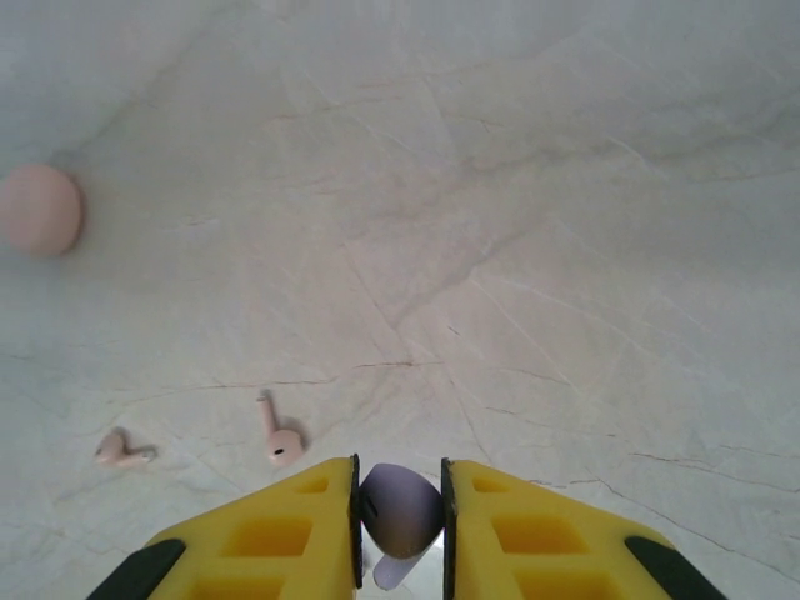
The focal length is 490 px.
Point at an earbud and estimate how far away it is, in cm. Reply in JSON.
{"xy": [113, 453], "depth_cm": 25.2}
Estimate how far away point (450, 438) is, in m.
0.20
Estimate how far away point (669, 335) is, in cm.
17.0
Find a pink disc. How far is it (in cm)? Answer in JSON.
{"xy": [40, 199], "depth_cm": 25.2}
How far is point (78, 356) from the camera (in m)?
0.27
